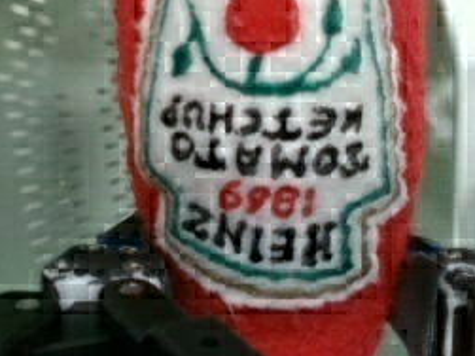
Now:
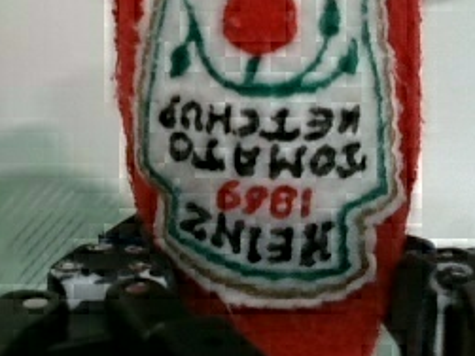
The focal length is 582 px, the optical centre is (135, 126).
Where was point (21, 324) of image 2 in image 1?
on the gripper
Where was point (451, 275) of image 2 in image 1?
on the gripper
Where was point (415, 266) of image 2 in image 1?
on the gripper
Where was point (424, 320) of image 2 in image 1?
on the gripper
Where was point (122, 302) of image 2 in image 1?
on the gripper
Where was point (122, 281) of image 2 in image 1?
on the gripper
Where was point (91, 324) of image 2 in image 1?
on the gripper
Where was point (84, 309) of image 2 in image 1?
on the gripper
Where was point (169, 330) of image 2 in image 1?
on the gripper
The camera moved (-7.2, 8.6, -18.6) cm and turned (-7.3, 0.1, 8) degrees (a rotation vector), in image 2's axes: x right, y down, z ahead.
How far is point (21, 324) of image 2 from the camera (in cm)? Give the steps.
Same point in image 1: it moves with the camera, so can't triangulate
Depth by eye: about 9.8 cm
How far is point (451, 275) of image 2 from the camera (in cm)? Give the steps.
Same point in image 1: it moves with the camera, so can't triangulate
Depth by eye: about 12.0 cm
